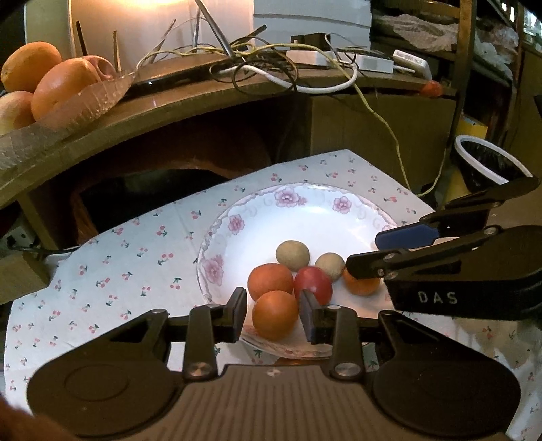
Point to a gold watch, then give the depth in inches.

The camera can't see the gold watch from here.

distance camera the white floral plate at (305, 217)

The depth is 10.5 inches.

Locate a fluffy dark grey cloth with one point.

I don't see any fluffy dark grey cloth in this image.

